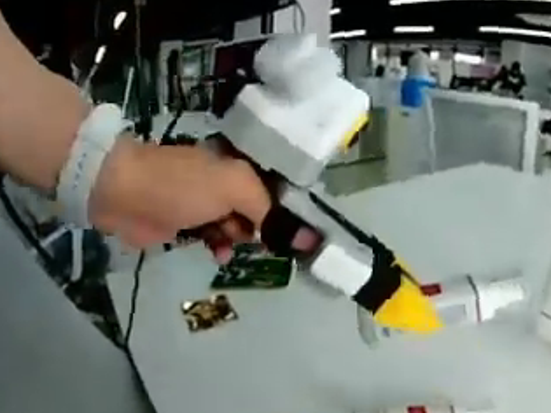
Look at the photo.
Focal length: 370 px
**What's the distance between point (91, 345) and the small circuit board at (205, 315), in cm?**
16 centimeters

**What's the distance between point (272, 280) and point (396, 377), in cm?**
23 centimeters

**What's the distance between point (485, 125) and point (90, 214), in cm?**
128 centimeters

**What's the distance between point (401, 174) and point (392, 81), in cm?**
90 centimeters

